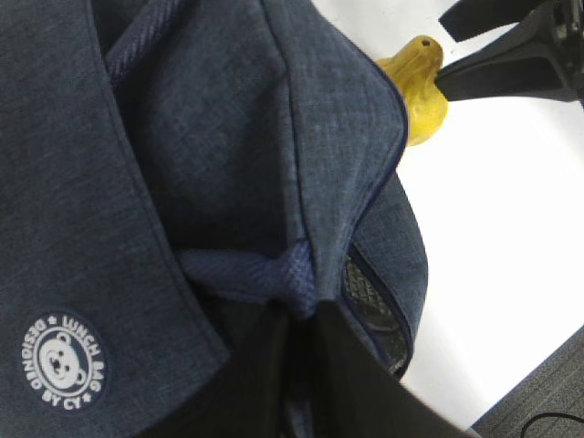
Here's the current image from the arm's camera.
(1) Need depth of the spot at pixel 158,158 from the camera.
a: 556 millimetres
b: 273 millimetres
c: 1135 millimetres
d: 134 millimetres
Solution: d
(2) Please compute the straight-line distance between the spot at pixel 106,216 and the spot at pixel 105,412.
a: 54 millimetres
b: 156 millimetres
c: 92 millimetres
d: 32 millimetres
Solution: a
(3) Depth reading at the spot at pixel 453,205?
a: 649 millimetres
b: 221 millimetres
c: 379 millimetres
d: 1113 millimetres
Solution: c
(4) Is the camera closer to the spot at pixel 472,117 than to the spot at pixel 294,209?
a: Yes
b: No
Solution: b
